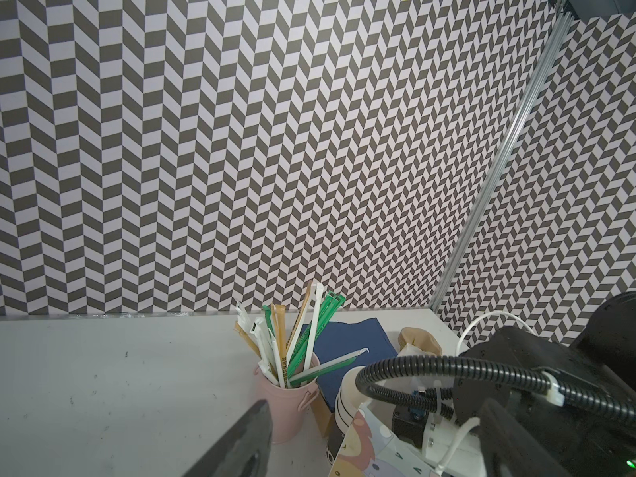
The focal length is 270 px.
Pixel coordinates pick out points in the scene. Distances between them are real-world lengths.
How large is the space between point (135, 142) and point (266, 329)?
38.3 cm

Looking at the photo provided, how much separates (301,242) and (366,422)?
1.776 feet

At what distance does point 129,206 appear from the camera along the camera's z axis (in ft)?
1.825

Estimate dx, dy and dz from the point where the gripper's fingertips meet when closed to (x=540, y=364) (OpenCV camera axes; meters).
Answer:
(0.110, 0.010, 0.039)

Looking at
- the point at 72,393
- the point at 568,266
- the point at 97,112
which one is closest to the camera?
the point at 72,393

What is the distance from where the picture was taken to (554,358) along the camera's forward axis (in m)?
0.141

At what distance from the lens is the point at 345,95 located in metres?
0.614

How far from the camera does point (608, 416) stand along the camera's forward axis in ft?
0.382

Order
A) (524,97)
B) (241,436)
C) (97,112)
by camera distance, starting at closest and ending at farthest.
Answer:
(241,436), (97,112), (524,97)

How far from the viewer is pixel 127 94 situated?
19.70 inches

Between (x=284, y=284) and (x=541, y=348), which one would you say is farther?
(x=284, y=284)

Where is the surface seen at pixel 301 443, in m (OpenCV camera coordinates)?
(-0.004, 0.052, 0.070)

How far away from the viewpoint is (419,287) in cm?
95.0

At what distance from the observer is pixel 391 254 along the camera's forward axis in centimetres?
83.7

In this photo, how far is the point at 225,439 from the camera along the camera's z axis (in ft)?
0.239

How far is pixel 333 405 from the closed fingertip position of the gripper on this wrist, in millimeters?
411

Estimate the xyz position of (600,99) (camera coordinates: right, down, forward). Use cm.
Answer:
(74.7, -35.0, 61.8)

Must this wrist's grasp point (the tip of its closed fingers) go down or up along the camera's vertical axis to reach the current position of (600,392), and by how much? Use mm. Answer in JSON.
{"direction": "down", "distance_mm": 28}

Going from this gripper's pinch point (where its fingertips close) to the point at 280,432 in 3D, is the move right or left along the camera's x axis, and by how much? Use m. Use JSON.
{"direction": "left", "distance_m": 0.074}

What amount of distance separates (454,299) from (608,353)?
906 millimetres

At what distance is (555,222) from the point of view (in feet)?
2.228

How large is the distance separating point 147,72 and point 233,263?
0.354 m

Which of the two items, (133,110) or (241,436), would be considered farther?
(133,110)

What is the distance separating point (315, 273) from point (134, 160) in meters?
0.439

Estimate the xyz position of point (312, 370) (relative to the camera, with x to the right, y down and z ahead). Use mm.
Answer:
(-7, 199, 424)

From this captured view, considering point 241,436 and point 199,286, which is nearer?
point 241,436
